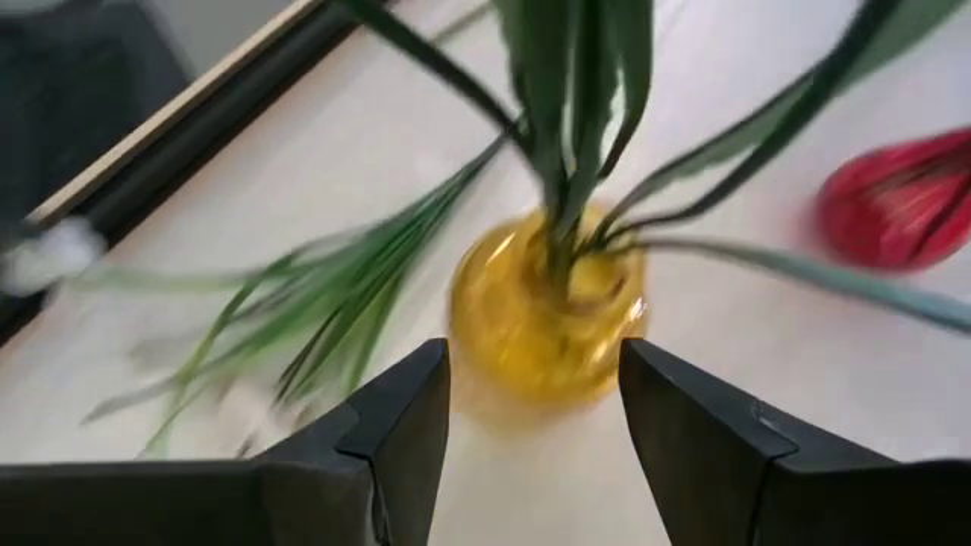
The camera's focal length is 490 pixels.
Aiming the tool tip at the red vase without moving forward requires 19.0 centimetres right and 1.3 centimetres up.
